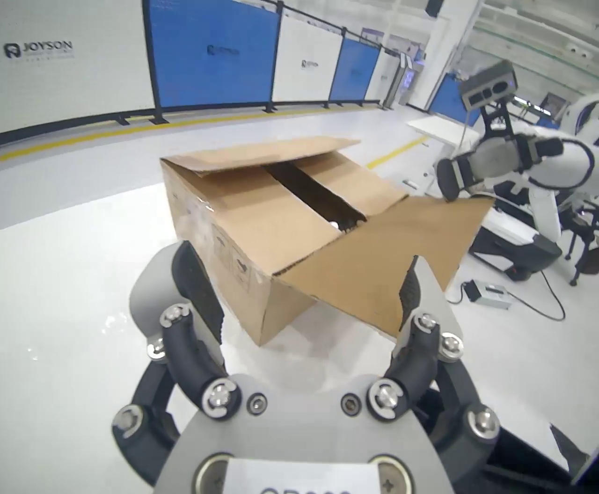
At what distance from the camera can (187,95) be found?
84.87 inches

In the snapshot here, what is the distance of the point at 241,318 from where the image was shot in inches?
11.98

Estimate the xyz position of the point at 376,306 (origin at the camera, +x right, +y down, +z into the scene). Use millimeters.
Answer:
(57, 48, 181)

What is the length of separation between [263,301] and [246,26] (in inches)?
120.65

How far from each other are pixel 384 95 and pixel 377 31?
2056 millimetres

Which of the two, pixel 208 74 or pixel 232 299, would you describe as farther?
pixel 208 74

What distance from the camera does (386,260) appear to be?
22.7 cm

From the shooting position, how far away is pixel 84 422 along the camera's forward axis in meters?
0.211

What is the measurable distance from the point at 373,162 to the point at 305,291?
2.803 m

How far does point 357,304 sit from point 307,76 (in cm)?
393.5

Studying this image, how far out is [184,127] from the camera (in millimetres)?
2155

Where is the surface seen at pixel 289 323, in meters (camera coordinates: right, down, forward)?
(-0.024, 0.118, 0.342)

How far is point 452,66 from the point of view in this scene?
5631 mm

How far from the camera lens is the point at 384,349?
0.348m

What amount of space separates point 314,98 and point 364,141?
123.3cm

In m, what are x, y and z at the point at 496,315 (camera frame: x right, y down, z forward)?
(1.128, 0.407, 1.271)

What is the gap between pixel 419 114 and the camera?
5852 millimetres

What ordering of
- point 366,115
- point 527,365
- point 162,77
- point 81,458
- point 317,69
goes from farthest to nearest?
point 366,115 → point 317,69 → point 162,77 → point 527,365 → point 81,458

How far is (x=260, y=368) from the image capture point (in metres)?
0.291

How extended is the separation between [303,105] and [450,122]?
256.0 cm

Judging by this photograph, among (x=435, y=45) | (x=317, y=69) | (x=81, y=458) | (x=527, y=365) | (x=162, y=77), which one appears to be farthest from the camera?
(x=435, y=45)

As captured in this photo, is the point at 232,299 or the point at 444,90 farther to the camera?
the point at 444,90

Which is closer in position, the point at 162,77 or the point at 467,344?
the point at 467,344
